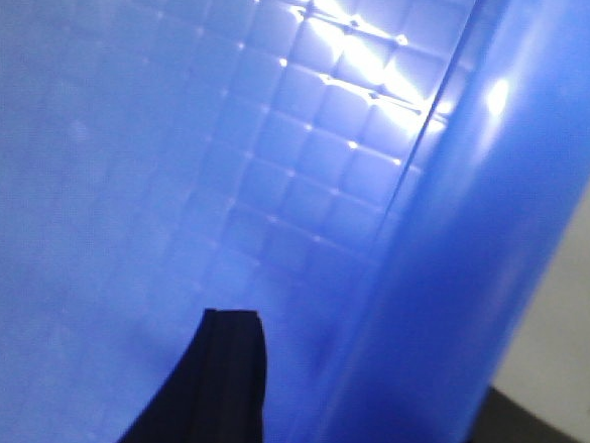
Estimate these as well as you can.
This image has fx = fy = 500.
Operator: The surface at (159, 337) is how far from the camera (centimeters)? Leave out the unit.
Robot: 24.2
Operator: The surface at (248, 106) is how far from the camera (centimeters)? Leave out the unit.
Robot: 22.9
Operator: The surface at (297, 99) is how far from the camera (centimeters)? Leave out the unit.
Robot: 22.3
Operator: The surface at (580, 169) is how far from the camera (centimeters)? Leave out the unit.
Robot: 11.7
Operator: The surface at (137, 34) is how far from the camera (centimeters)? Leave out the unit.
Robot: 23.5
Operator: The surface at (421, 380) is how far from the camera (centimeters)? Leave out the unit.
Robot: 7.7
